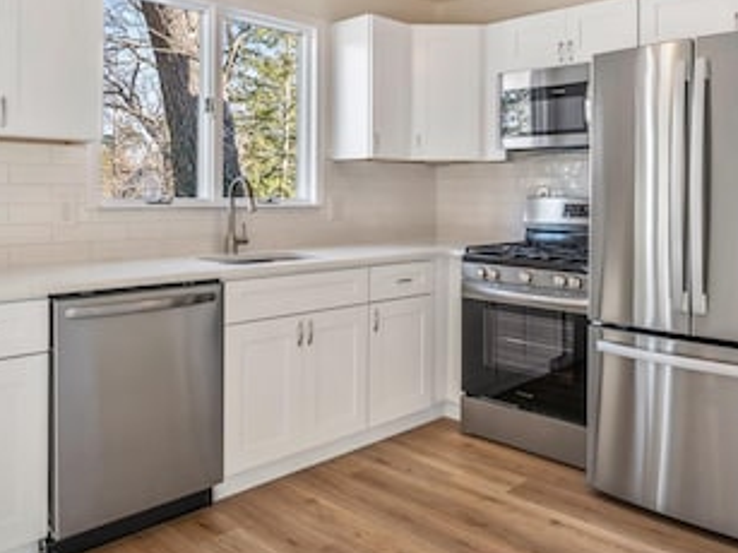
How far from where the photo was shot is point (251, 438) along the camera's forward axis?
9.99ft

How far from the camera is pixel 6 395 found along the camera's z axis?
2.37 metres

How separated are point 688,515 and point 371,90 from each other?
2.62 metres

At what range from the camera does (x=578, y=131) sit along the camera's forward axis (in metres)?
3.51

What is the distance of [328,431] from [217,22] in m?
2.13

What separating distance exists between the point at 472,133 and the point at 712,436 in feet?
7.27

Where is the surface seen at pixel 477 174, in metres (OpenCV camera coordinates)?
(0.73, -0.69, 4.49)

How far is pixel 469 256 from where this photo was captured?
3.62 m

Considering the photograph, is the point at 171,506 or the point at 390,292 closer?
the point at 171,506

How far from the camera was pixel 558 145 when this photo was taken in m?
3.63

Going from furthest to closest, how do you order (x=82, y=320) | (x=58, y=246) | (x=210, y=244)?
(x=210, y=244) → (x=58, y=246) → (x=82, y=320)

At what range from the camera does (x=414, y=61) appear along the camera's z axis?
13.4 feet

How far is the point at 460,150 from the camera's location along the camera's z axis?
13.5 ft

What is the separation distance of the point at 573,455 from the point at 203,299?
183 cm

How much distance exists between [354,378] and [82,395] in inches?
51.6

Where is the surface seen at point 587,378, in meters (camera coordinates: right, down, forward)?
(0.99, 0.45, 3.08)

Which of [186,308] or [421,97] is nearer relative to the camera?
[186,308]

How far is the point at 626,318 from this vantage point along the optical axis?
9.14 feet

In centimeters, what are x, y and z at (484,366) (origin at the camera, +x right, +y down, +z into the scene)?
(61, 46, 363)

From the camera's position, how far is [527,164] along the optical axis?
4184 millimetres

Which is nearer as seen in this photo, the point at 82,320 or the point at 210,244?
the point at 82,320

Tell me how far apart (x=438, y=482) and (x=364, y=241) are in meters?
1.67

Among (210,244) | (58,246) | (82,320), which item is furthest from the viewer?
(210,244)
